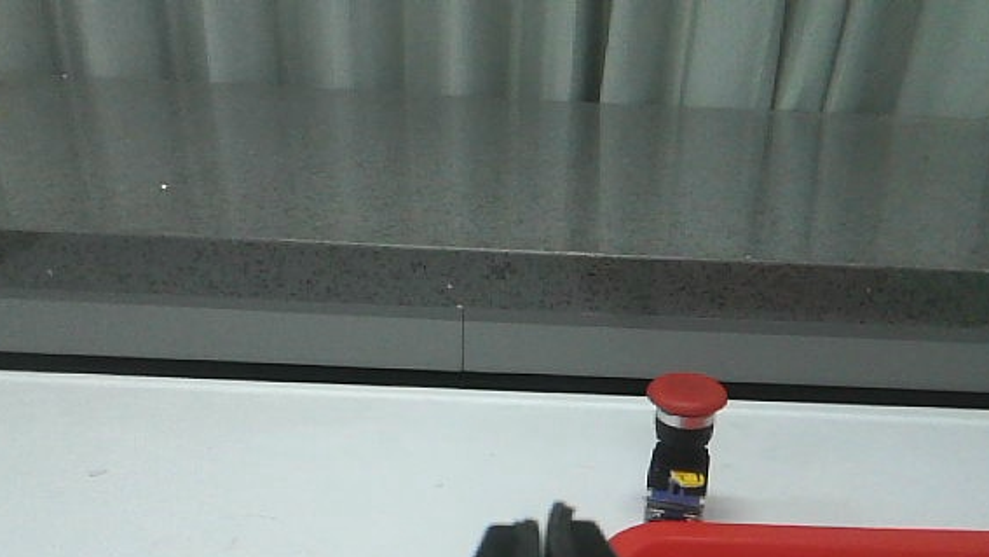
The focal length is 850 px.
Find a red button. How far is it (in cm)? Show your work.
Location: (681, 393)
Endpoints: (647, 394), (726, 394)
Span in pixels = 726 - 647 = 79 px
Actual span ≈ 3.8 cm
Depth = focal length * actual span / span in pixels = 850 * 3.8 / 79 = 40.9 cm
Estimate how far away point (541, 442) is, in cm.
51.0
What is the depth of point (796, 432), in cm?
53.1
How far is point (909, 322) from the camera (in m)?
0.535
